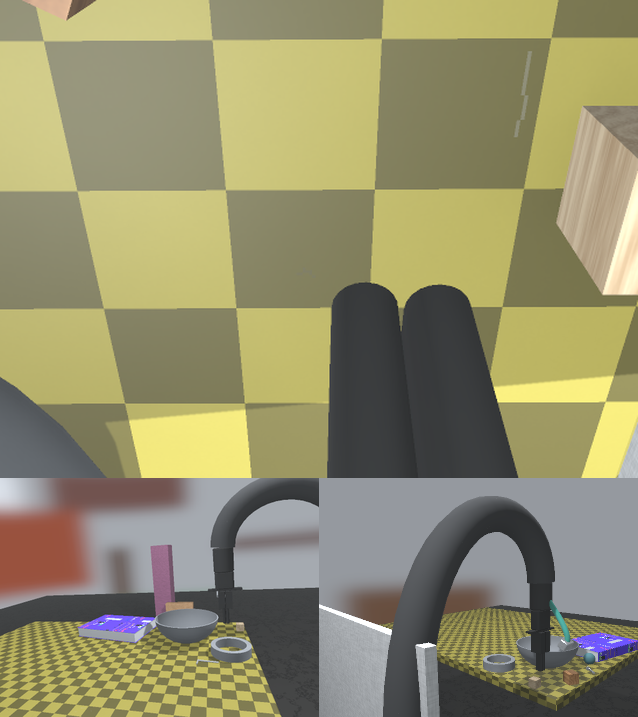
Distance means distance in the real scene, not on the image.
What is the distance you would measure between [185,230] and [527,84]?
65 mm

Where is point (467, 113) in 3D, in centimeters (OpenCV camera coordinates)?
(2.5, -2.1, 10.5)

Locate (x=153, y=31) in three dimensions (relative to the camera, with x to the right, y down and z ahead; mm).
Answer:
(-26, -32, 97)

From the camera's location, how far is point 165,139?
10.7 cm

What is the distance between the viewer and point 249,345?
5.17 inches

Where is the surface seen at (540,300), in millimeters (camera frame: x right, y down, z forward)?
(44, 12, 125)

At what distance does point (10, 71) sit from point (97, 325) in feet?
0.173

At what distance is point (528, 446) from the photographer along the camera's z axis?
14.8 cm

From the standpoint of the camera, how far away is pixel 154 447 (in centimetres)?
14.8

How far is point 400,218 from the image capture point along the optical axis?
115mm

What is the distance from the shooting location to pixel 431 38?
9.8cm

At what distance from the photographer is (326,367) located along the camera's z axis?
135 mm

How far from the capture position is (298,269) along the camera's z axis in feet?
0.398

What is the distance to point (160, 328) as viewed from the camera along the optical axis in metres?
0.129
